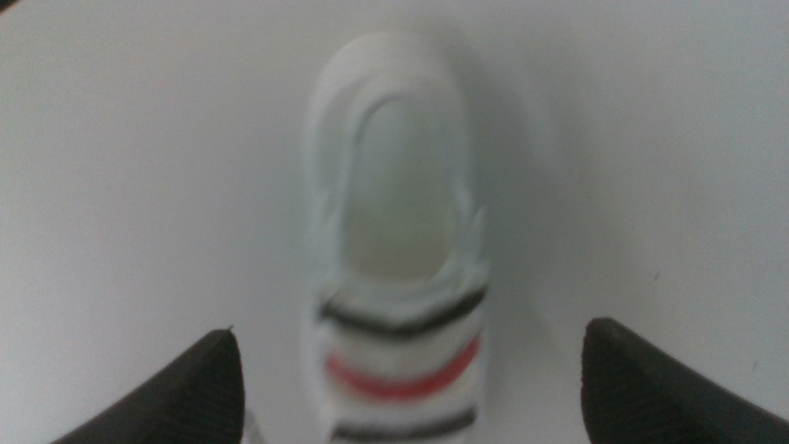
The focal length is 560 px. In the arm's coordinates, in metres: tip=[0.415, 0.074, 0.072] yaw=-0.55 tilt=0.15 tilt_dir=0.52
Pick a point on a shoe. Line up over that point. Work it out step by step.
Shoe: pixel (396, 332)
Spot straight below the gripper: (399, 277)
Gap right in the image: about -0.002 m
Gap up in the image: about -0.013 m
Image right, in the arm's axes = (cos(yaw), sin(yaw)) = (cos(-0.55), sin(-0.55)) = (0.853, -0.523)
Image up, in the arm's axes = (-sin(yaw), cos(yaw)) = (0.523, 0.853)
Move = gap right * image right + gap up * image up = -0.002 * (0.853, -0.523) + (-0.013) * (0.523, 0.853) = (-0.009, -0.010) m
Target = tip + move = (0.415, 0.074) + (-0.009, -0.010) = (0.406, 0.064) m
Length of the move = sqrt((-0.009)^2 + (-0.010)^2) = 0.013 m
Lined up already (within 0.02 m)? 0.013 < 0.02, so yes
